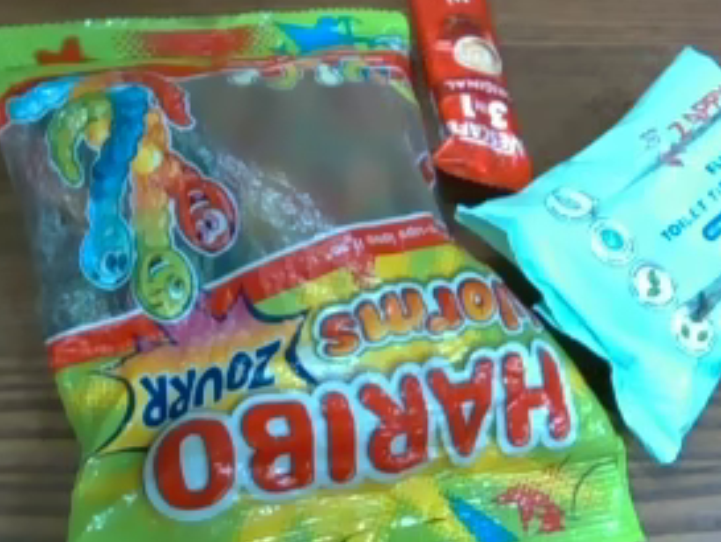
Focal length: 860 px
Please compute the straight-line distance between the spot at pixel [392, 204] and the spot at pixel [698, 315]. Report lengths in centimeters. Answer: approx. 9.1 cm
What's the z-distance of the spot at pixel [492, 524] from the camera? Report lengths in centimeters. Answer: approx. 21.0 cm
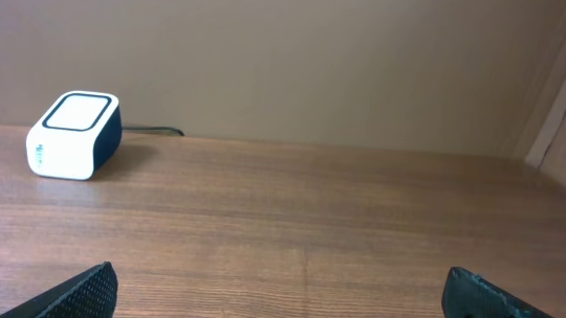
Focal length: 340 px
Please compute the straight-line distance between the spot at pixel [421, 295] and the spot at pixel [200, 263]. Report lengths in centimeters. Answer: approx. 22.5 cm
What's the z-distance of the spot at pixel [421, 295] from the camera? Report lengths in centimeters. Answer: approx. 33.9 cm
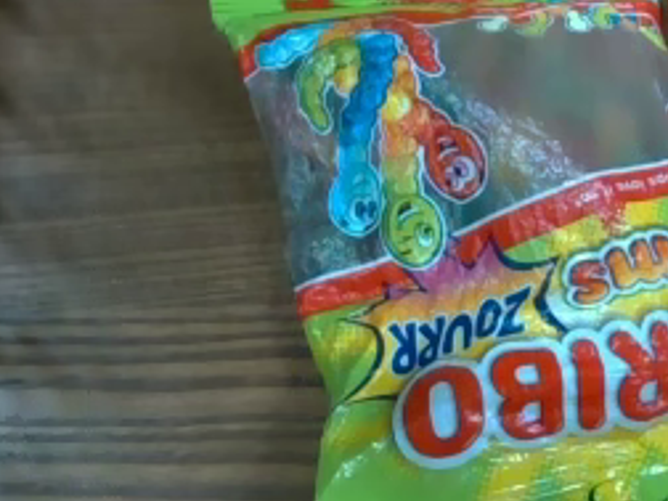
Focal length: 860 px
Please compute the straight-line distance between the spot at pixel [255, 406] and the spot at pixel [550, 345]. Report lengths in centimeters. Answer: approx. 7.5 cm
What's the z-distance of the spot at pixel [9, 112] from the camera? Report lengths in centimeters. Answer: approx. 26.3 cm
